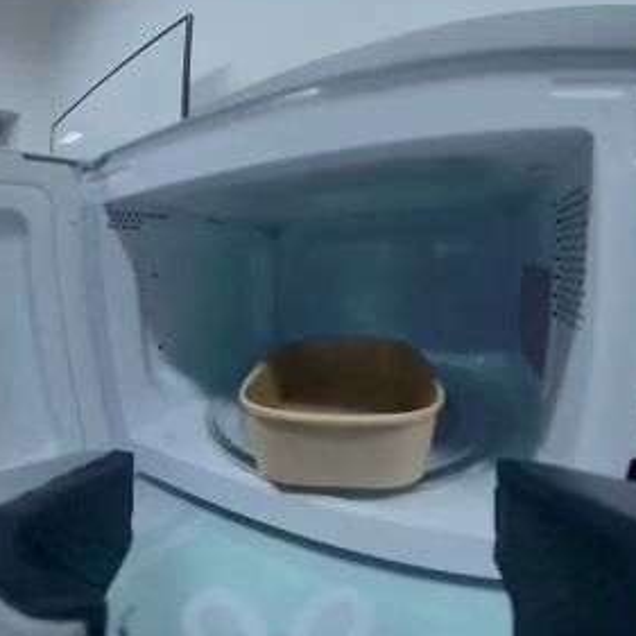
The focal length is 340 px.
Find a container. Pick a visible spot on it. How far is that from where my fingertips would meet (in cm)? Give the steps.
Where the fingertips would meet: at (281, 451), depth ≈ 10.7 cm
Container: at (336, 440), depth ≈ 16.0 cm
Forward = object depth − fingertip depth = 16.0 − 10.7 = 5.3 cm
Right of the fingertips ≈ 2.3 cm
Down from the fingertips ≈ 2.0 cm
Straight-line distance = √(forward² + right² + down²) = √(5.3² + 2.3² + 2.0²) = 6.1 cm
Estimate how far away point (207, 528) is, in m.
0.206
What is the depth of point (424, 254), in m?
0.385
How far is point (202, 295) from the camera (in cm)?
33.3
